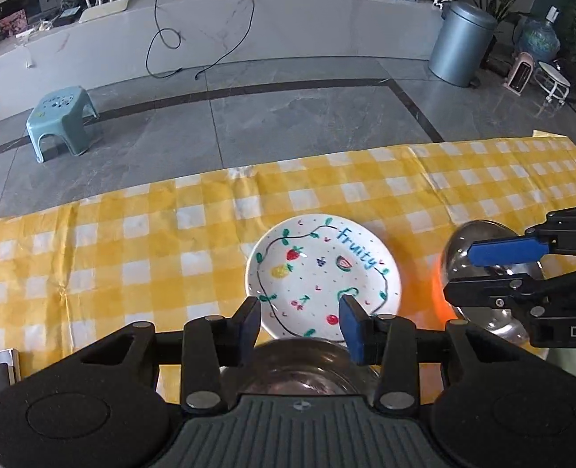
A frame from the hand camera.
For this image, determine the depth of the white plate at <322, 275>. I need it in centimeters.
Approx. 29.1 centimetres
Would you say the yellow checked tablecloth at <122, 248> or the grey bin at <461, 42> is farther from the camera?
The grey bin
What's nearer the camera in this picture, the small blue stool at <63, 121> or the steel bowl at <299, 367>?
The steel bowl
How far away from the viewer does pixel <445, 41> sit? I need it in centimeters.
Approx. 117.3 centimetres
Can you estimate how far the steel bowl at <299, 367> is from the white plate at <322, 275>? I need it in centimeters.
Approx. 10.6 centimetres
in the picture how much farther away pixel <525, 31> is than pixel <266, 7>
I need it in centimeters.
Approx. 44.7 centimetres
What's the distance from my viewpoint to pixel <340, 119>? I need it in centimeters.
Approx. 103.0 centimetres
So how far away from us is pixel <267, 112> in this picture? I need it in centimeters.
Approx. 102.0 centimetres
